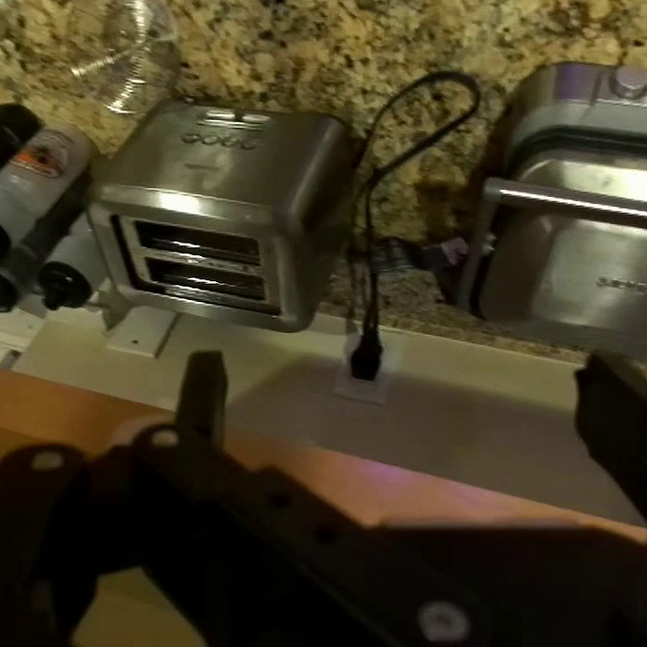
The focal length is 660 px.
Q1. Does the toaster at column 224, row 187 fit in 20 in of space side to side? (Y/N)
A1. Y

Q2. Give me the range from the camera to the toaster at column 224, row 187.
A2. approx. 68.7 cm

